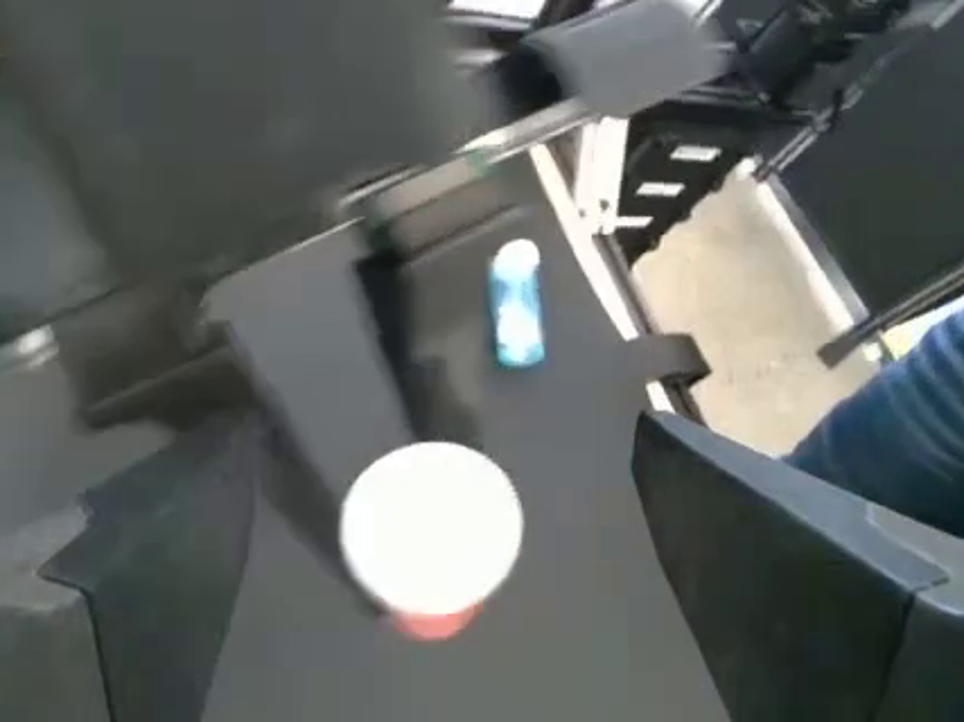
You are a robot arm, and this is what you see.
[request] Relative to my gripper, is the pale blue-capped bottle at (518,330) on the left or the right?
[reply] right
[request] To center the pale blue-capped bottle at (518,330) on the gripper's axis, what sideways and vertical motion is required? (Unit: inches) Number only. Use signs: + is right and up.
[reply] 2.3, -3.0
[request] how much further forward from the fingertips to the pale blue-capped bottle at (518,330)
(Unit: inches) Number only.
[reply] 10.0
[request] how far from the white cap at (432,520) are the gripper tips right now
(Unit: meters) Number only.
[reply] 0.016
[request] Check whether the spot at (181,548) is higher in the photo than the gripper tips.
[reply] no
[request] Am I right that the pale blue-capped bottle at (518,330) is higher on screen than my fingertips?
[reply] yes
